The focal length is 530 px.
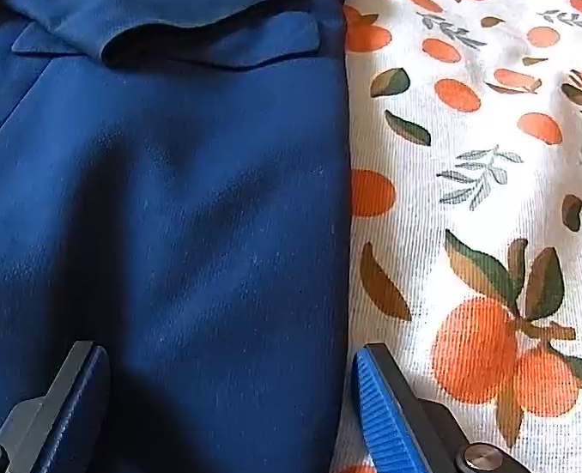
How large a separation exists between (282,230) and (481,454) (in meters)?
0.075

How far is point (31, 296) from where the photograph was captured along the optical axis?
11.3 centimetres

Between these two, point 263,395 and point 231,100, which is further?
point 231,100

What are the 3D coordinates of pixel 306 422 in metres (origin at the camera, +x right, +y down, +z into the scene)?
(0.004, 0.040, 0.109)

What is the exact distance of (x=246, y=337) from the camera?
0.117 meters

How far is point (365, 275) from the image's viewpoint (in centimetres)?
13.9

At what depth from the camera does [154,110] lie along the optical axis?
15.7 centimetres

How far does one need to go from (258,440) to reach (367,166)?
9.4 centimetres

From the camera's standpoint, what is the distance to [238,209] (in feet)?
0.450

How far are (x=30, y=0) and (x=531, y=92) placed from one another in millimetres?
223

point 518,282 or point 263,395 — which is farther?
point 518,282

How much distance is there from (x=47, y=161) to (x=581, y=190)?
6.86 inches

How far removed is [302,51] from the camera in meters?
0.189

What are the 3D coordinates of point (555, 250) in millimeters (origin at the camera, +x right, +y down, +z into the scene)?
(79, 5, 144)

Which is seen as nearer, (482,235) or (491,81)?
(482,235)

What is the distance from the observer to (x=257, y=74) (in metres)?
0.177

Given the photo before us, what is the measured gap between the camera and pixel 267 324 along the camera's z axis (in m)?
0.119
